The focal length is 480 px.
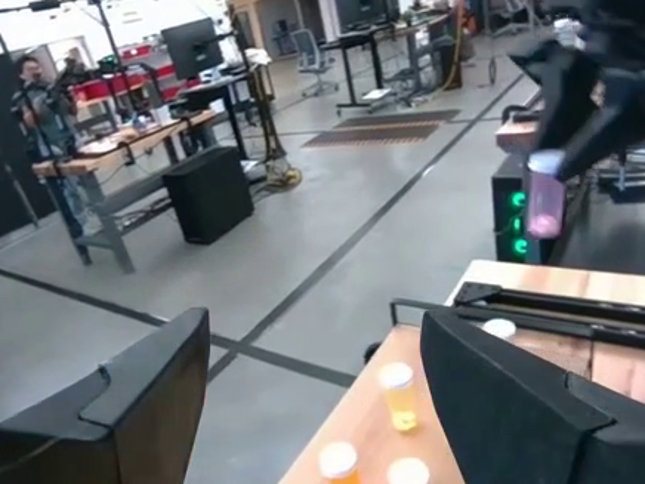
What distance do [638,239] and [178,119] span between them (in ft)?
10.577

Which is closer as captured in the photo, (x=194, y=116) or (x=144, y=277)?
(x=144, y=277)

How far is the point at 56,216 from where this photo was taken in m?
5.047

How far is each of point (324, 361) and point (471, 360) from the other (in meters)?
2.095

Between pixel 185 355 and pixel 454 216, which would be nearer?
pixel 185 355

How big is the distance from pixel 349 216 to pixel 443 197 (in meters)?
0.655

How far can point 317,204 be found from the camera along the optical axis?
3.830m

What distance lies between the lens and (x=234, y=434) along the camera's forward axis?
182.5 centimetres

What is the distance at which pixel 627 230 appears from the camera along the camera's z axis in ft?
8.261

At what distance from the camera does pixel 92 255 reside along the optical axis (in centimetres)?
383.8

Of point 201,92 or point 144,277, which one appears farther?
point 201,92

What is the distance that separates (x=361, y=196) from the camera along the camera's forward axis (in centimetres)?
378.0

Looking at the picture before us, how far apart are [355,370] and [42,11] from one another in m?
4.167

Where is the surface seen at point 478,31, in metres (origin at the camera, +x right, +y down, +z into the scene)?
(1.952, -2.649, 6.249)

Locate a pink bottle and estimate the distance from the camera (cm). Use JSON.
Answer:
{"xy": [543, 202], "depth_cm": 38.8}

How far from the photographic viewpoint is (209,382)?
213.2 centimetres

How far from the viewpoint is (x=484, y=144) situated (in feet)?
13.763

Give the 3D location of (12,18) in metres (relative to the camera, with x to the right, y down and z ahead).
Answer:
(-2.670, -1.928, 3.906)
